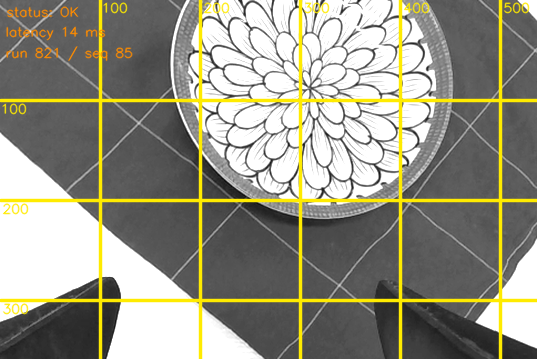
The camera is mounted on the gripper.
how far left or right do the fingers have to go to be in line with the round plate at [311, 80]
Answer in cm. 4.1 to the right
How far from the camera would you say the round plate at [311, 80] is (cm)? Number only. 33.2
